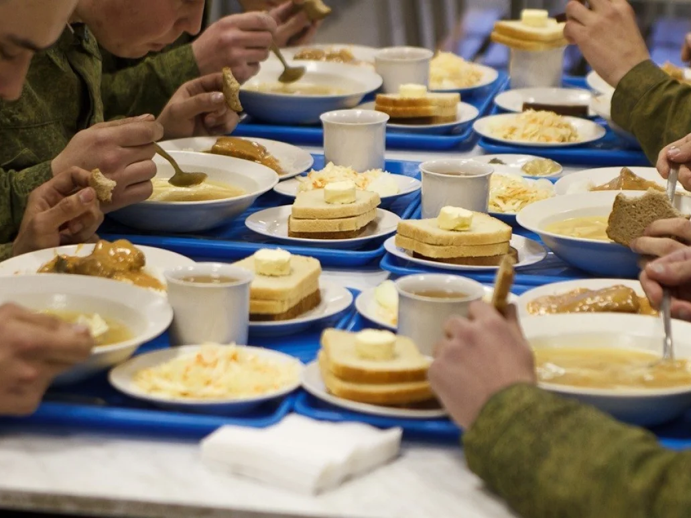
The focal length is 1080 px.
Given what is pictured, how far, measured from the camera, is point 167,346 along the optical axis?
1766mm

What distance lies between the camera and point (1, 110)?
2459mm

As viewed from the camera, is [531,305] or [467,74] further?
[467,74]

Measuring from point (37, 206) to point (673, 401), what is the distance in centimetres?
125

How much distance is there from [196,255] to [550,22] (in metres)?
1.93

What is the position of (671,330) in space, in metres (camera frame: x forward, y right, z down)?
(1.65, 0.50, 0.11)

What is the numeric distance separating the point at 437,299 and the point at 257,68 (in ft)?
5.91

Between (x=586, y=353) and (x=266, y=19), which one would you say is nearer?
(x=586, y=353)

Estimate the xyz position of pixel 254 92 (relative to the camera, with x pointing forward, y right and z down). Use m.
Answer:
(3.18, -0.27, -0.49)

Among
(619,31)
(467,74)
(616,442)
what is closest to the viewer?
(616,442)

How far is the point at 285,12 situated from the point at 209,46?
715 mm

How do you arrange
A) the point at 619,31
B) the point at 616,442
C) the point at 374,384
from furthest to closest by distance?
the point at 619,31 > the point at 374,384 > the point at 616,442

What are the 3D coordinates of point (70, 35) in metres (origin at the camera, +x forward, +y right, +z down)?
(2.64, -0.67, -0.55)

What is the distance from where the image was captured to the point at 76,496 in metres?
1.34

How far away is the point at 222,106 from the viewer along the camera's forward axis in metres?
2.88

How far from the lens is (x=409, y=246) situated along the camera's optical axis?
2101 mm

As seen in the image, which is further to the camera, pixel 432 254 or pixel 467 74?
pixel 467 74

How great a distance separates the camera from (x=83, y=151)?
7.20ft

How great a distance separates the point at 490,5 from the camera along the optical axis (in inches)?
281

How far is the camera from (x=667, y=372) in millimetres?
1559

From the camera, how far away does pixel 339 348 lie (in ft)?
5.16

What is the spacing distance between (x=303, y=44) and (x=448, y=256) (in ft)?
7.05

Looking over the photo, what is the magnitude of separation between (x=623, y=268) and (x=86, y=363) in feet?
3.45
